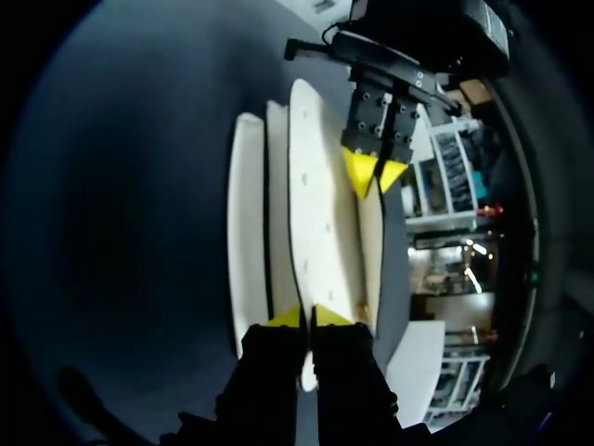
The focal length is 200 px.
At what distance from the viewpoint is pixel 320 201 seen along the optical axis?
117mm

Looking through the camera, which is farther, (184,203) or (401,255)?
(401,255)

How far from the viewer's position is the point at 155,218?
3.44 inches

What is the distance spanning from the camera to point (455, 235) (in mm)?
2132

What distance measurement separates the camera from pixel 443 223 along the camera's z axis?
2.028 metres

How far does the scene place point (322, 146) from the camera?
0.410ft

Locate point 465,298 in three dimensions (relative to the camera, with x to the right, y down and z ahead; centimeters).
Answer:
(318.9, 136.4, 283.2)

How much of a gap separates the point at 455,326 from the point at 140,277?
4.667 meters

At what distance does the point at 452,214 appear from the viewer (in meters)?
1.848

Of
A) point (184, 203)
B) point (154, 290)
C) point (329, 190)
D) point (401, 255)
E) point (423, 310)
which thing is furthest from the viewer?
point (423, 310)

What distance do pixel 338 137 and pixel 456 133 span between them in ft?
9.233

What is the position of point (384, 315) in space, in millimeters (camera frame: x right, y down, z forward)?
(167, 181, 371)

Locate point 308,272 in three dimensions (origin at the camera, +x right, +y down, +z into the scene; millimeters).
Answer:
(1, 22, 104)

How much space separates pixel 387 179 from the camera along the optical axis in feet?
0.454

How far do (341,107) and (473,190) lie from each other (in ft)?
7.772

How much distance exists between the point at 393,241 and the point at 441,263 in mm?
3781

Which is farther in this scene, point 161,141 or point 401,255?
point 401,255

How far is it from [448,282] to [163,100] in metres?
4.388

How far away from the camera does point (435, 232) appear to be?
7.625 ft

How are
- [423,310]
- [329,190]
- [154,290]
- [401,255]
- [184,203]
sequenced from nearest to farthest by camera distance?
[154,290], [184,203], [329,190], [401,255], [423,310]

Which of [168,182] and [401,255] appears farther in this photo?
[401,255]

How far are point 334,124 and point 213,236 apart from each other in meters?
0.127

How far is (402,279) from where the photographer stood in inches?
20.27
